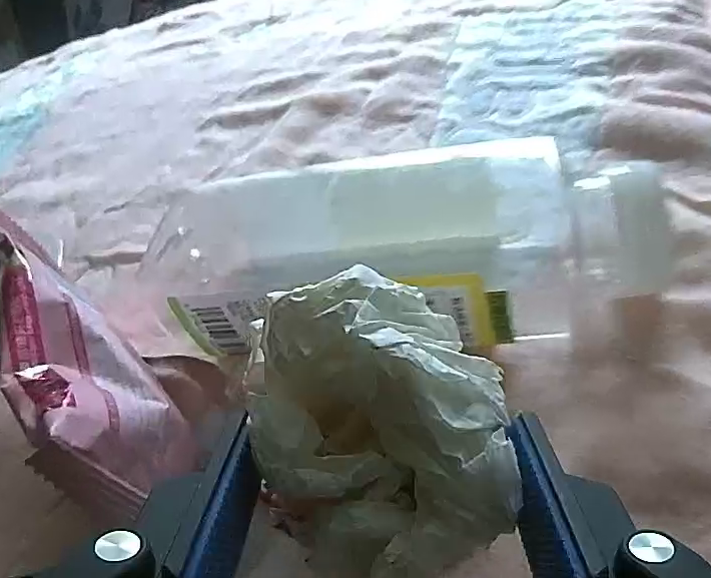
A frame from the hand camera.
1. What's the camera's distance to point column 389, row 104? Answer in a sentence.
The estimated depth of point column 389, row 104 from the camera is 30.5 cm.
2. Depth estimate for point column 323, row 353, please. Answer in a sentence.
The range from the camera to point column 323, row 353 is 10.9 cm.
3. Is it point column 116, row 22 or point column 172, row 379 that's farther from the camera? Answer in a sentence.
Given point column 116, row 22 and point column 172, row 379, the farther one from the lens is point column 116, row 22.
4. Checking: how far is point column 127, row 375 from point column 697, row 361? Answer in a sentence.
The vector from point column 127, row 375 to point column 697, row 361 has a length of 15.8 cm.
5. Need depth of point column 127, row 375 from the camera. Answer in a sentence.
Looking through the camera, point column 127, row 375 is about 16.2 cm away.
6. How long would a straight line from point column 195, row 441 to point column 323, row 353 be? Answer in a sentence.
Point column 195, row 441 and point column 323, row 353 sit about 7.7 cm from each other.
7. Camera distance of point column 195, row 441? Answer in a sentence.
The camera sees point column 195, row 441 at a depth of 16.7 cm.
